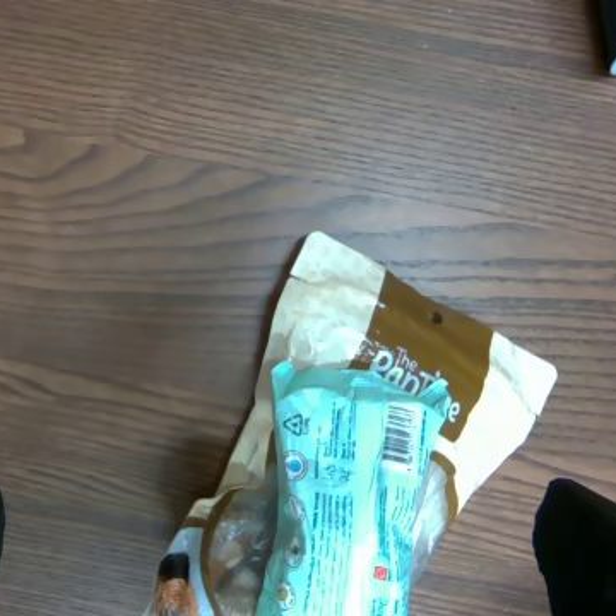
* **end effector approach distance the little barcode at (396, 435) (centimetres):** 12.3
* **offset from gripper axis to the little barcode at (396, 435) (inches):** right 2.4, down 3.3
